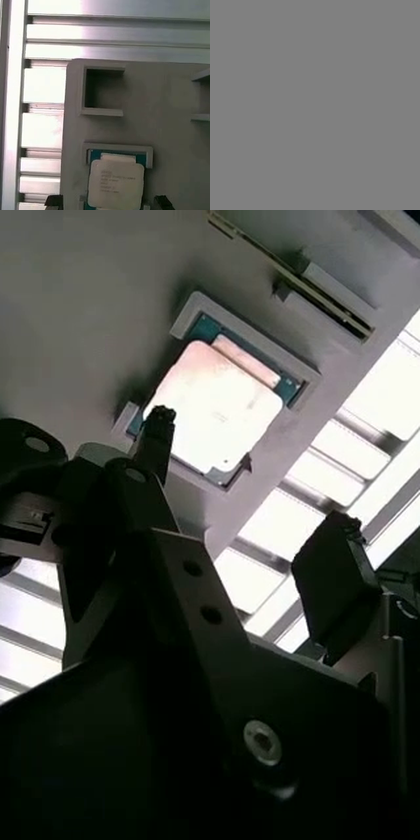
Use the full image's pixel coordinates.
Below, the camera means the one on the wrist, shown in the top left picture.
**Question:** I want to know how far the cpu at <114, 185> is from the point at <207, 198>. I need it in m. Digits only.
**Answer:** 0.083

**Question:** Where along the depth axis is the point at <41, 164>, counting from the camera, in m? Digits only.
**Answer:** 0.235

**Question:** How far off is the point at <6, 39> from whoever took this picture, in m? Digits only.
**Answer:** 0.238

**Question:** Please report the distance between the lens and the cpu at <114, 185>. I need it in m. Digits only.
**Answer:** 0.213

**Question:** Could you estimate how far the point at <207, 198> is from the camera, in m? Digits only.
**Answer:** 0.231

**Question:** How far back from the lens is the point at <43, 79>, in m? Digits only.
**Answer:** 0.236

